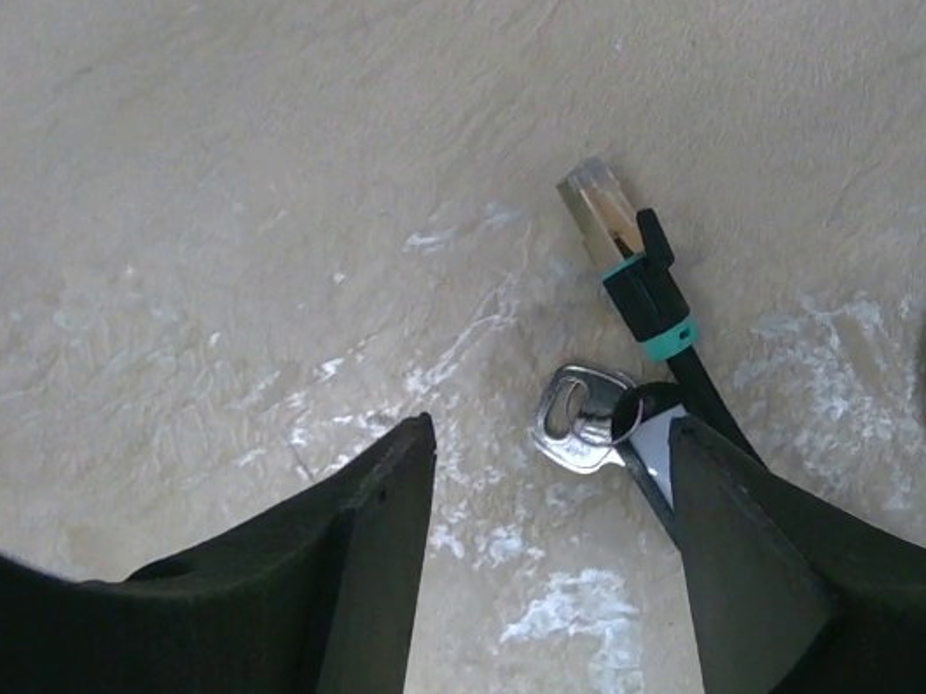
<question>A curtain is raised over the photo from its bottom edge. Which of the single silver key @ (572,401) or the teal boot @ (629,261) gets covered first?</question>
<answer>the single silver key</answer>
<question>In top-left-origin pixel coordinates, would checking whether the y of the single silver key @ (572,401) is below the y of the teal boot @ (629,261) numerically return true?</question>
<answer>no</answer>
